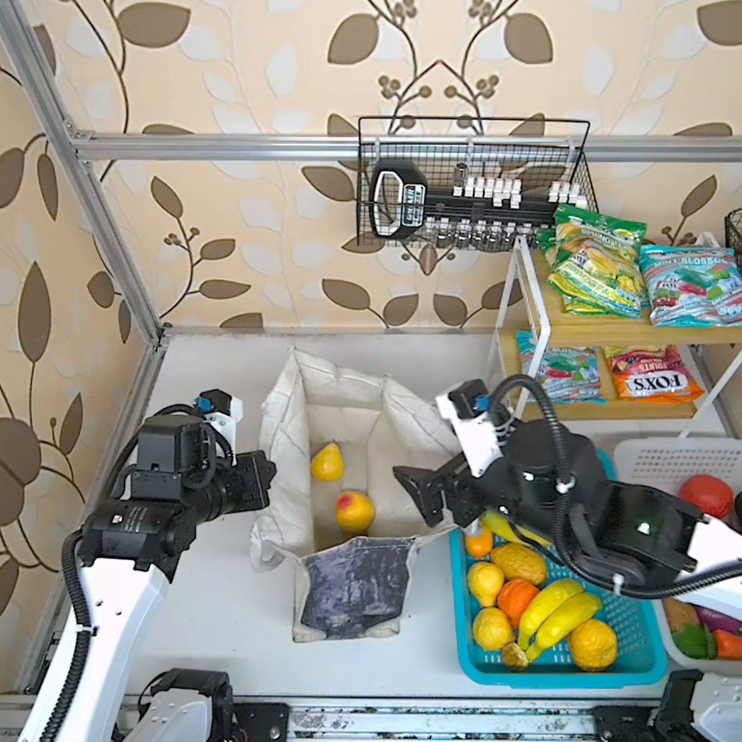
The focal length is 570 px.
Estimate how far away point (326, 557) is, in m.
0.657
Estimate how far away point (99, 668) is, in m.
0.433
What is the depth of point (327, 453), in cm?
98.2
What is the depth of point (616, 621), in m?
0.817
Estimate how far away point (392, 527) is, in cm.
91.0
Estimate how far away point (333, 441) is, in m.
0.999
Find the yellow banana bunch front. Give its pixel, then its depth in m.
(557, 610), 0.788 m
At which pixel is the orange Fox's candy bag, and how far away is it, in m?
(647, 376), 0.912 m
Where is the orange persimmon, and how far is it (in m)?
(516, 596), 0.814 m
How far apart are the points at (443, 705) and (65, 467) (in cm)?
71.5
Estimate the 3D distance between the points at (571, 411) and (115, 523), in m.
0.671
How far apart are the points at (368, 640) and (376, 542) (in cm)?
23.7
